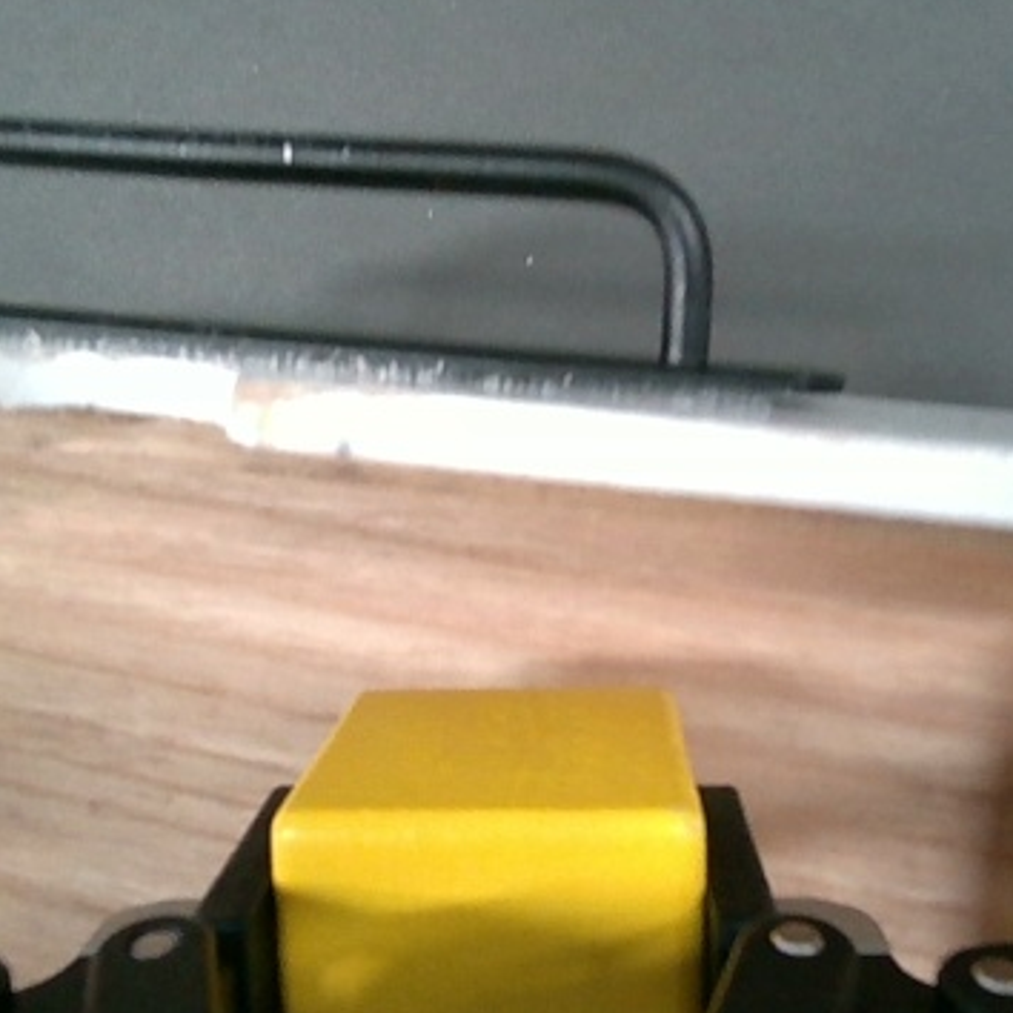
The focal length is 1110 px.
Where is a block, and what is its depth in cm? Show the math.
Position in the image: (485, 851)
Edge pixels: (281, 919), (699, 919)
Apparent span = 699 − 281 = 418 px
True span ≈ 4.7 cm
Depth = focal length × true span / apparent span = 1110 × 4.7 / 418 = 12.5 cm
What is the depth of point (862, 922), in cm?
12.6
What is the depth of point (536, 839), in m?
0.122
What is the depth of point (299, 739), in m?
0.227
